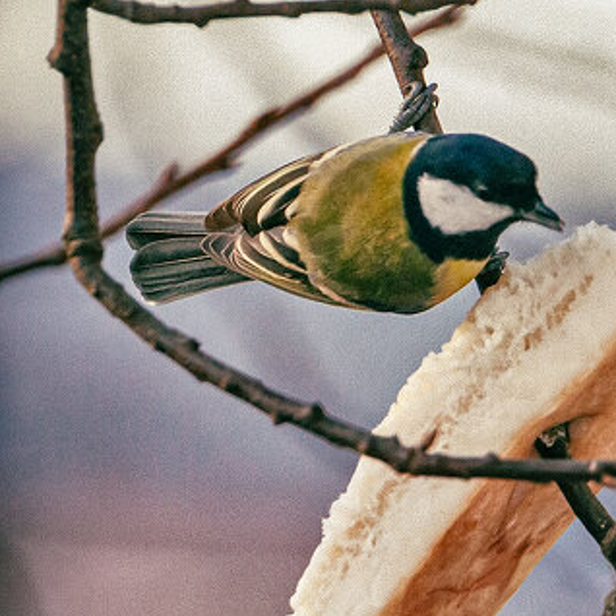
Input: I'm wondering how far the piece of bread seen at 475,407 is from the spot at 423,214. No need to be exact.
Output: 6 cm
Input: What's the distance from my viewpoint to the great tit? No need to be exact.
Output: 53 cm
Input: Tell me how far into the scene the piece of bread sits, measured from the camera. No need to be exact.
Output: 48 cm
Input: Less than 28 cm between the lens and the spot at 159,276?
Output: No
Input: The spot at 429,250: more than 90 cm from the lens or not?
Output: No
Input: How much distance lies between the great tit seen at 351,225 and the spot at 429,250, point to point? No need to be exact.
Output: 3 cm
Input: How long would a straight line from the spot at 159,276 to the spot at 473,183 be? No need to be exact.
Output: 12 cm
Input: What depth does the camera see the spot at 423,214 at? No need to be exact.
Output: 51 cm
